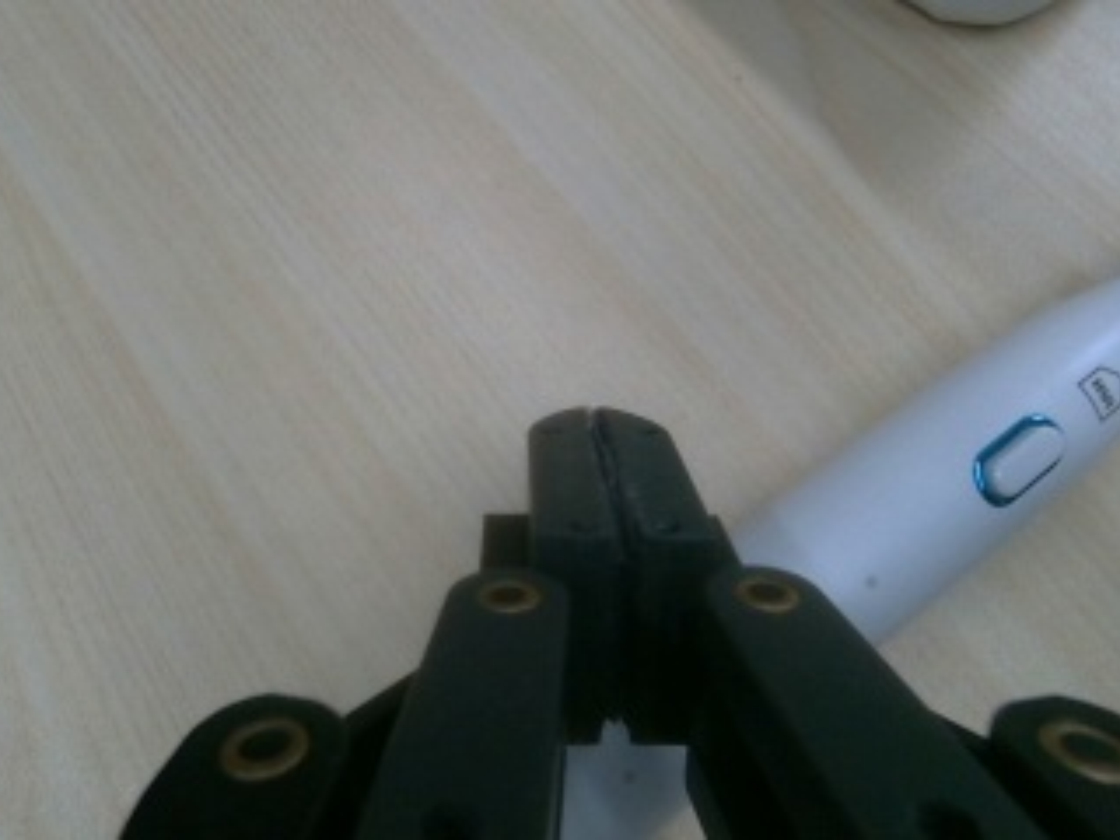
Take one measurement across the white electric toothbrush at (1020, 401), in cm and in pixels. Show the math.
Actual span: about 2.2 cm
Opposite edges: (985, 352), (1074, 477)
Span in the image = sqrt((1074 - 985)^2 + (477 - 352)^2) = 153 px
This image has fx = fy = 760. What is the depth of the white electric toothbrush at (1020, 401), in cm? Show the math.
Depth = focal length * actual span / span in the image = 760 * 2.2 / 153 = 10.9 cm
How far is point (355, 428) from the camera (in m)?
0.130
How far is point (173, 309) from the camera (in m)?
0.136
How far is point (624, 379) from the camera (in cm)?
13.3
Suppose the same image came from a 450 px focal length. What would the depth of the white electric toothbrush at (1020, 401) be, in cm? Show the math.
Depth = focal length * actual span / span in the image = 450 * 2.2 / 153 = 6.5 cm
